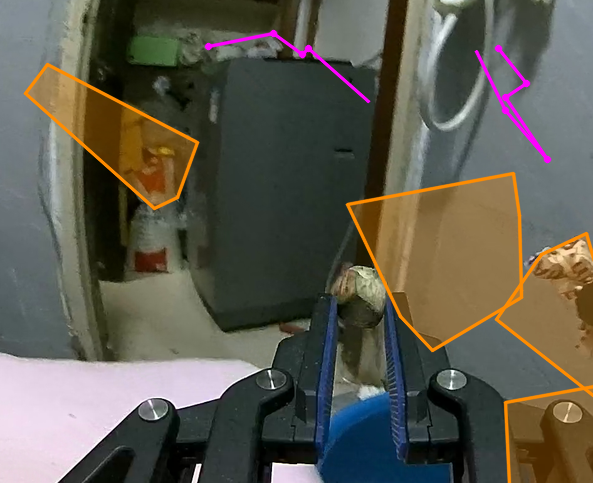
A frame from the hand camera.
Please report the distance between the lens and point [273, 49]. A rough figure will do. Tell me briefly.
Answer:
Somewhere near 176 cm.
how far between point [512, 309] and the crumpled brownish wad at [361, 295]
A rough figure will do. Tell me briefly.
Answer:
About 73 cm apart.
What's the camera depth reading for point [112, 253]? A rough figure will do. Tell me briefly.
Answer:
146 cm or so.
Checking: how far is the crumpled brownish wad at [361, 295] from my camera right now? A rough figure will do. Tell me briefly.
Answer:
It's 12 cm away.
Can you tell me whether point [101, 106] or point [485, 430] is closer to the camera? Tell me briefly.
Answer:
Closer: point [485, 430]
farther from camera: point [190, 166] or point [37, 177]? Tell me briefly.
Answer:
Point [190, 166] is further away.
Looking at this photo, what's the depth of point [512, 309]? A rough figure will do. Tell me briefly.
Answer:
Roughly 70 cm from the viewpoint.
